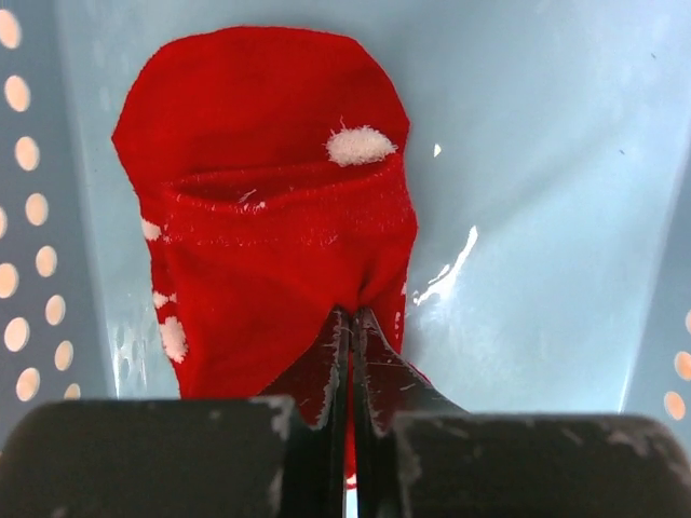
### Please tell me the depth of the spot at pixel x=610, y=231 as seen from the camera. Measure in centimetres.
15.8 centimetres

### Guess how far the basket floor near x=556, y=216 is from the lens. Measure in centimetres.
15.6 centimetres

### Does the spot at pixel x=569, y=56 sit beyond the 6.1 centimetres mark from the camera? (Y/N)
Y

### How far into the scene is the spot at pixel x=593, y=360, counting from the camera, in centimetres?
17.2 centimetres

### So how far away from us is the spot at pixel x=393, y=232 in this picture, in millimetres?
140 millimetres

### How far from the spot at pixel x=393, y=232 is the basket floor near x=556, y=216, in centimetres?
6.0 centimetres

